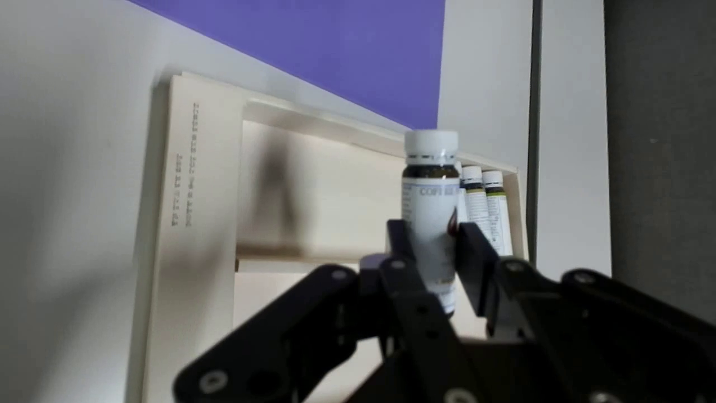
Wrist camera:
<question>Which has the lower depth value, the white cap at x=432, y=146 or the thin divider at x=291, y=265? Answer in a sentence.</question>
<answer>Of the white cap at x=432, y=146 and the thin divider at x=291, y=265, the lower depth value goes to the white cap.</answer>
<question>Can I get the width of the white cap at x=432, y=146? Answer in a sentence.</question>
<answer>The physical width of the white cap at x=432, y=146 comes out to 14 millimetres.</answer>
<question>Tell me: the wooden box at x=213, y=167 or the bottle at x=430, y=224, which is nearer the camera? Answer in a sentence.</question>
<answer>Between the wooden box at x=213, y=167 and the bottle at x=430, y=224, the one closer to the camera is the bottle.</answer>
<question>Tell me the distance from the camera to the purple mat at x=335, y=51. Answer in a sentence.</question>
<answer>From the look of it, the purple mat at x=335, y=51 is 301 millimetres from the camera.</answer>
